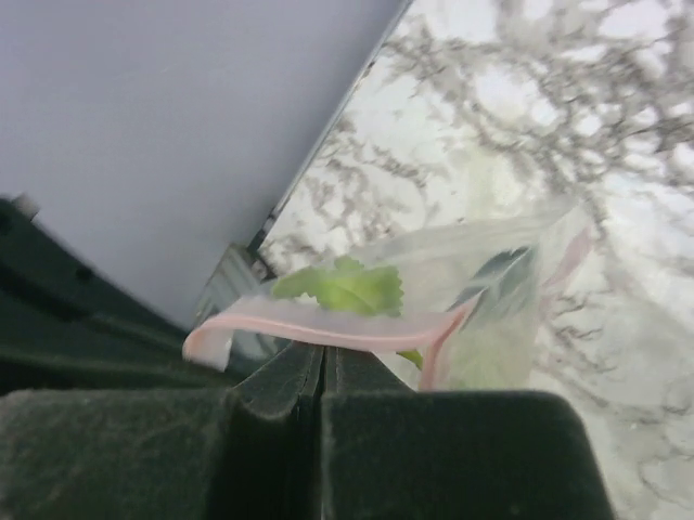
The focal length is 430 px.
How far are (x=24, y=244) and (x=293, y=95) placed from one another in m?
0.501

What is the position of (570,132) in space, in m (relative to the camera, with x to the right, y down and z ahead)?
(0.209, -0.123, 0.400)

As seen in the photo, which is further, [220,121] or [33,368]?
[220,121]

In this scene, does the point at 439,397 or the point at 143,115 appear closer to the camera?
the point at 439,397

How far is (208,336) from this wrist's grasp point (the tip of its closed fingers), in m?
0.048

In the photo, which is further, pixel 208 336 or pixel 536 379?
pixel 536 379

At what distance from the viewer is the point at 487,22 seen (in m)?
0.475

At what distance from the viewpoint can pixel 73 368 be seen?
141 mm

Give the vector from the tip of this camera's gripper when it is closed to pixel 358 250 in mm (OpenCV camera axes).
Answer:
(17, -34, 388)

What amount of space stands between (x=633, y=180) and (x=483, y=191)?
0.134m

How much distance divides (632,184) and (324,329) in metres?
0.358

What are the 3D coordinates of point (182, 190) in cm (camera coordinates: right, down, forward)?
(-23.1, -10.0, 58.7)

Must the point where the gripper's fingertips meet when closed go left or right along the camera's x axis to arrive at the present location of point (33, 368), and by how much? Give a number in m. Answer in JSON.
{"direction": "left", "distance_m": 0.104}

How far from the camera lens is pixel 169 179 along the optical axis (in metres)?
0.566

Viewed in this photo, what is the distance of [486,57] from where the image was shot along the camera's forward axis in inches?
18.44

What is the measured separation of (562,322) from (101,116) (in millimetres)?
527

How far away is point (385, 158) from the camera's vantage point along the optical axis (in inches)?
20.97

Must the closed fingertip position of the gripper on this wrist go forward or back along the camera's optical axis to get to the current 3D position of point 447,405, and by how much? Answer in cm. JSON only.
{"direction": "back", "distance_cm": 11.5}

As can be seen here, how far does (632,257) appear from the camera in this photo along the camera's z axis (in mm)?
352

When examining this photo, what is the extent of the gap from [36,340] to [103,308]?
0.023 metres

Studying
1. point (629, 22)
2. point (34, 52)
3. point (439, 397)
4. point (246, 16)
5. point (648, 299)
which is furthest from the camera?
point (246, 16)

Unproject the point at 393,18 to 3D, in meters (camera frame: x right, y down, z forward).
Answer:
(0.060, -0.336, 0.583)

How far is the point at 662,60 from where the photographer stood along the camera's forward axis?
0.363 m

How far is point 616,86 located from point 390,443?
458 millimetres

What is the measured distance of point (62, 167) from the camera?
48.3 cm

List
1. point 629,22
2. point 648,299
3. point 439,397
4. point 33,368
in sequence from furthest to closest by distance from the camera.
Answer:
point 629,22 → point 648,299 → point 33,368 → point 439,397

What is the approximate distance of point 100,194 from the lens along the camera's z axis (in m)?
0.526
